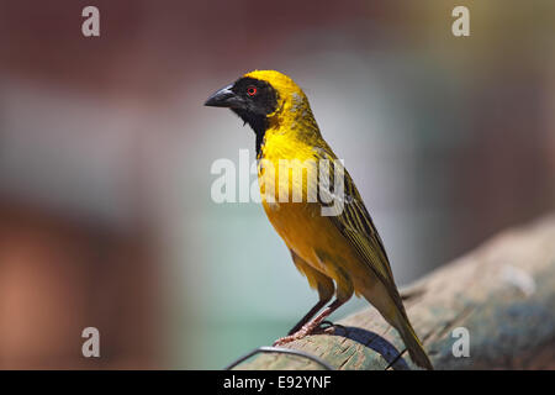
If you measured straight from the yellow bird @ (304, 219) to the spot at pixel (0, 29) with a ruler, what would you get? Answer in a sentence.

The actual distance between the yellow bird @ (304, 219) and the spot at pixel (0, 29) is close to 0.211 meters.

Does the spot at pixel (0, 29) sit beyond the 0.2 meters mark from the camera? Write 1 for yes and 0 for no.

1

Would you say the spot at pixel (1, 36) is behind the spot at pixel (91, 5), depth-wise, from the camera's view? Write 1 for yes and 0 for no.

1

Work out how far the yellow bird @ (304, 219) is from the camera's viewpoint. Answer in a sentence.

Measured from the camera, the yellow bird @ (304, 219) is 0.301 meters away.

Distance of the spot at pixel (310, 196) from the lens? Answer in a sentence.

In camera coordinates, the spot at pixel (310, 196) has a depth of 0.301 meters.

